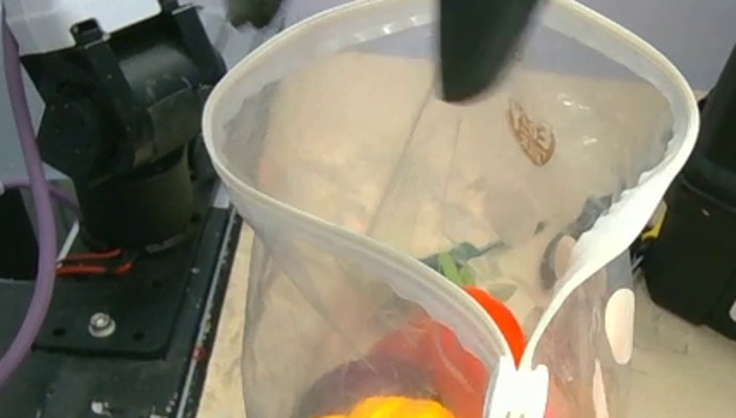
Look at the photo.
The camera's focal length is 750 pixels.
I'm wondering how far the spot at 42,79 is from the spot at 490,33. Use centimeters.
Roughly 31.8 cm.
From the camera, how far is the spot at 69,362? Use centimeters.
Roughly 43.2 cm.
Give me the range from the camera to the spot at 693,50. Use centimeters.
Roughly 70.5 cm.
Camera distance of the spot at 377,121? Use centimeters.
Roughly 25.0 cm.
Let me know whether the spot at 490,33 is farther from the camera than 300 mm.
No.
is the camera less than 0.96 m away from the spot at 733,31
Yes.
